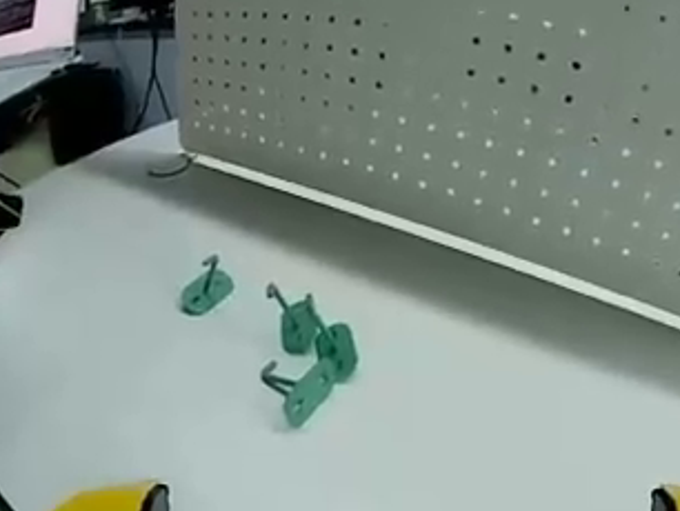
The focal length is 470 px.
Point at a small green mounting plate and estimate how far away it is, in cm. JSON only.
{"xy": [334, 343], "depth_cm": 28.5}
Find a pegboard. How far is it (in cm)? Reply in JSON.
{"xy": [561, 38], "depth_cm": 29.0}
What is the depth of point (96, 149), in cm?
211.0
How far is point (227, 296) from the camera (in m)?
0.33
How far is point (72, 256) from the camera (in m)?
0.34
